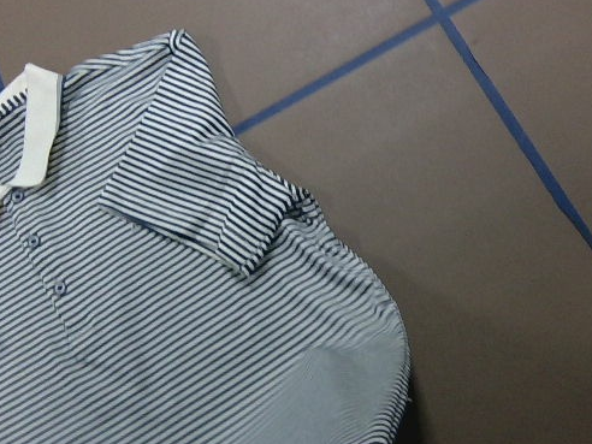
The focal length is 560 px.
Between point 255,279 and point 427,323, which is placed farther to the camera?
point 255,279

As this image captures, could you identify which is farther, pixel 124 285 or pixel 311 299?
pixel 124 285

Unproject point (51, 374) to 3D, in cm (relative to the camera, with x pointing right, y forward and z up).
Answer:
(-20.3, 47.0, -12.7)

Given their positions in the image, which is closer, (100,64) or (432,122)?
(432,122)

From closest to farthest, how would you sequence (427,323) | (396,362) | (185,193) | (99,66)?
(396,362), (427,323), (185,193), (99,66)

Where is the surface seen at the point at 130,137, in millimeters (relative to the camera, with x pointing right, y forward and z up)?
(-151, 519, 77)

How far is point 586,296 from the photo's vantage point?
402 millimetres

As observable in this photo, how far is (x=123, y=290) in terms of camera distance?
18.59 inches

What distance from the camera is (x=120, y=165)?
0.51 m

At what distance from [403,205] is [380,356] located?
0.13 metres

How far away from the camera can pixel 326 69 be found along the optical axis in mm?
495

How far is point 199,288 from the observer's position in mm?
458

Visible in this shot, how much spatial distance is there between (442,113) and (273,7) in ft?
0.62

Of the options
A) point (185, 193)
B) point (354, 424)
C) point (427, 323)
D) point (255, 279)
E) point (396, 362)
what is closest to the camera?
point (354, 424)

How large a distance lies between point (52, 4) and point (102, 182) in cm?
21.1

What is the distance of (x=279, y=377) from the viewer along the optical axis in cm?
42.6

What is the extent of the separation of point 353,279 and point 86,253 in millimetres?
238

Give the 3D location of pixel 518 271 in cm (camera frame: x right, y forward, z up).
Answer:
(17.0, 41.7, -3.8)

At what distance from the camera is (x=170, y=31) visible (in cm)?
54.2

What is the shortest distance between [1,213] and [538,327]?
1.570 ft

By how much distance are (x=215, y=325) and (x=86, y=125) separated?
0.23 metres

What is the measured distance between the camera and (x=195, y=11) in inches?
21.32

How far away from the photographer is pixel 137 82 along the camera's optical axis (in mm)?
531
